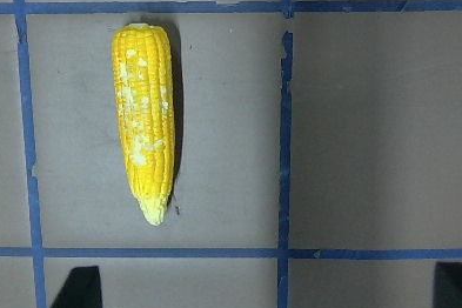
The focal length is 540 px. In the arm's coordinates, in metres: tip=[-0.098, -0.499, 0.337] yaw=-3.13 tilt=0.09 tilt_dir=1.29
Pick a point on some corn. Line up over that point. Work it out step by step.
Corn: pixel (140, 47)
Going straight down, the gripper lands at: (243, 73)
Error right in the picture: about -0.086 m
Error up in the picture: about 0.030 m
Picture right, in the arm's axes = (cos(yaw), sin(yaw)) = (cos(-3.13), sin(-3.13)) = (-1.000, -0.012)
Picture up, in the arm's axes = (-sin(yaw), cos(yaw)) = (0.012, -1.000)
Move = error right * picture right + error up * picture up = -0.086 * (-1.000, -0.012) + 0.030 * (0.012, -1.000) = (0.086, -0.029) m
New position = tip + move = (-0.098, -0.499) + (0.086, -0.029) = (-0.012, -0.528) m
Distance to move = sqrt(0.086^2 + (-0.029)^2) = 0.091 m
Lined up before moving (within 0.02 m)? 0.091 >= 0.02, so no
